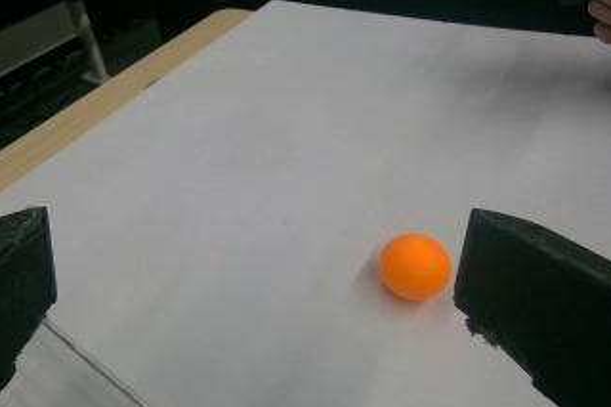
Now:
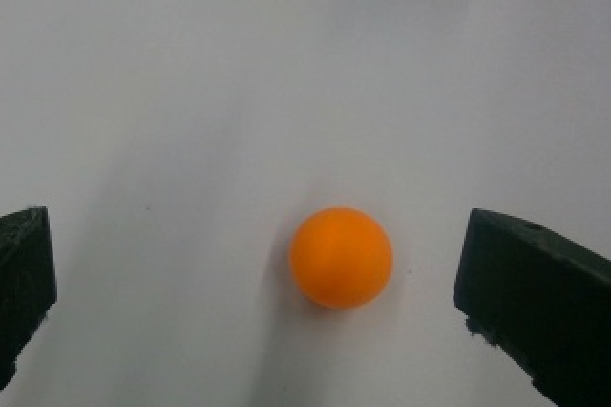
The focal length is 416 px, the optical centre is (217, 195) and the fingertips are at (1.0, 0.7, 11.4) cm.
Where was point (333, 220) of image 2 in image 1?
[408, 239]
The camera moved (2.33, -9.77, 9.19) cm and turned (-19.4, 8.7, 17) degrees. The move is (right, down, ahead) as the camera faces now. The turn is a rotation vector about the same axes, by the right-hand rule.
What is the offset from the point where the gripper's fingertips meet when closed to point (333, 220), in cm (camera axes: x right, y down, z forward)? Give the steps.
Same point in image 1: (408, 239)
Lens distortion: small
Corrected for the turn = (408, 239) rotated by (19.4, -8.7, -17) degrees = (326, 51)
Shift in y = 51 - 220 = -169 px
Pixels from centre = 51 - 195 = -144 px
Depth = (focal length · move down - pixels from centre · move ahead) / shift = (416 · (-9.77) - (-144) · 9.19) / (-169) = (-4064.32 - (-1323.36)) / (-169) = -2740.96 / (-169) = 16.2 cm
Right of the camera = (x - centre x) · depth / focal length = (333 - 217) · 16.2 / 416 = 4.5 cm
Down from the camera = (y - centre y) · depth / focal length = (220 - 195) · 16.2 / 416 = 1.0 cm
From the fingertips = (right, down, depth) - fingertips = (4.5, 1.0, 16.2) - (1.0, 0.7, 11.4) = (3.5, 0.3, 4.8) cm
Between the fingers? no
